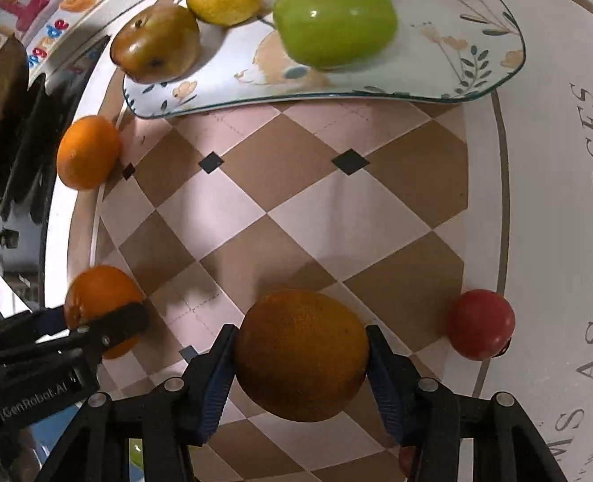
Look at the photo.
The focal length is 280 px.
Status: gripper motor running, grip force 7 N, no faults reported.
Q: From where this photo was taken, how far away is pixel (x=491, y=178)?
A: Approximately 11.3 cm.
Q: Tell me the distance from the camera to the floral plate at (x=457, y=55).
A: Approximately 11.2 cm.
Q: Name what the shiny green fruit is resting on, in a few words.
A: a white plate with painted flowers
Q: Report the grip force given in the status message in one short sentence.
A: The grip force is 7 N.
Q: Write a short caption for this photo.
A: Robot gripper among assorted fruit
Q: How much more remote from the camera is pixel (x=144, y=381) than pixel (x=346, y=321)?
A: Approximately 7.4 cm.
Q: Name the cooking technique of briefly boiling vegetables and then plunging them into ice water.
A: blanching
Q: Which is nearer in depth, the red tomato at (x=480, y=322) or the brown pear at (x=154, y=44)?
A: The red tomato.
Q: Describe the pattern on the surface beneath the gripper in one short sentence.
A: It has a diamond checker pattern in brown and pale pinkish white, with small dark diamonds at some corners.
